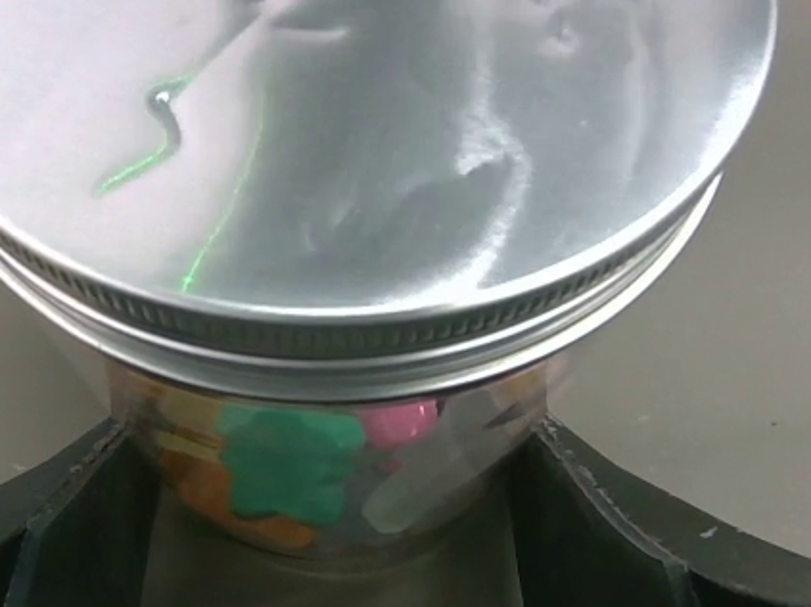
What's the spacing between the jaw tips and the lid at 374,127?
Looks like 9.5 centimetres.
